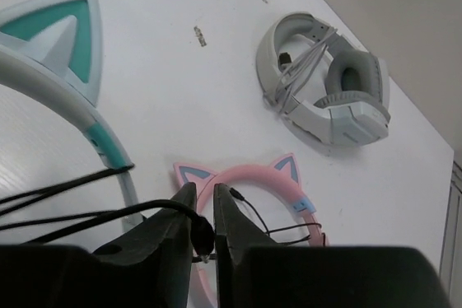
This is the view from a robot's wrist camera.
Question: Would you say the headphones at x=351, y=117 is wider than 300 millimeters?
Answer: Nope.

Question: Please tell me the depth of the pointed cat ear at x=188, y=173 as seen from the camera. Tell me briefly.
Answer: Around 338 millimeters.

